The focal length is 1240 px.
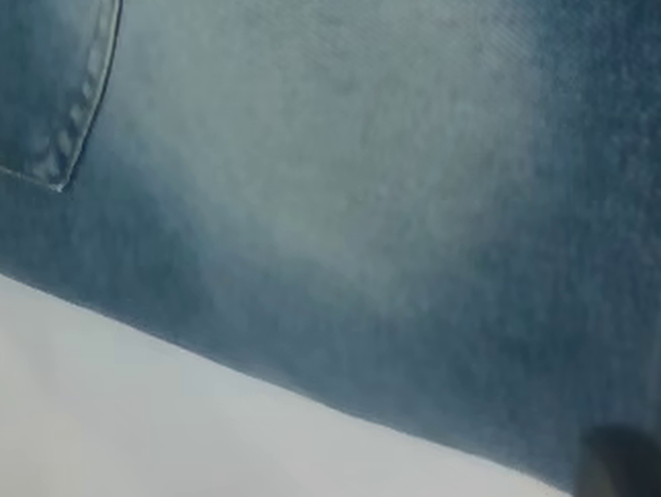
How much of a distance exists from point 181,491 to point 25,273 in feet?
0.229

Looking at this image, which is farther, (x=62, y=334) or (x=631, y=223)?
(x=62, y=334)

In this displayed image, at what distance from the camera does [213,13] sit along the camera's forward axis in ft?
0.763

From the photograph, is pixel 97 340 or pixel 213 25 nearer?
pixel 213 25

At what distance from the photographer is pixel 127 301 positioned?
292 millimetres

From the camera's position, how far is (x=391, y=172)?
21.5cm

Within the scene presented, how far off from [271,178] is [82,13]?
2.99 inches

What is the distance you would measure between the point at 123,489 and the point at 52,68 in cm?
11.6

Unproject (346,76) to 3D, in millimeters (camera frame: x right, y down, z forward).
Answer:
(3, -30, 216)

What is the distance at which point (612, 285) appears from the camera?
190 millimetres

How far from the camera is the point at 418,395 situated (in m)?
0.230

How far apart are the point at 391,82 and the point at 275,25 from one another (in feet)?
0.088

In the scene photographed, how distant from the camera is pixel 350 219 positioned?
223 millimetres

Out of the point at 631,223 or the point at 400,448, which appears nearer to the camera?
the point at 631,223

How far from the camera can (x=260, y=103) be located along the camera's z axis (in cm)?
23.1

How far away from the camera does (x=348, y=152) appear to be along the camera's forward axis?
22.0cm

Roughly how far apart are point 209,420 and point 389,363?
0.272ft

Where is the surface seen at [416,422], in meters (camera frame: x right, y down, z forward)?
(0.016, 0.032, 0.237)

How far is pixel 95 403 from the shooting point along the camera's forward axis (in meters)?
0.336

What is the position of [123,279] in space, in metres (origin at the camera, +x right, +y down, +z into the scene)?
(-0.049, 0.007, 0.291)
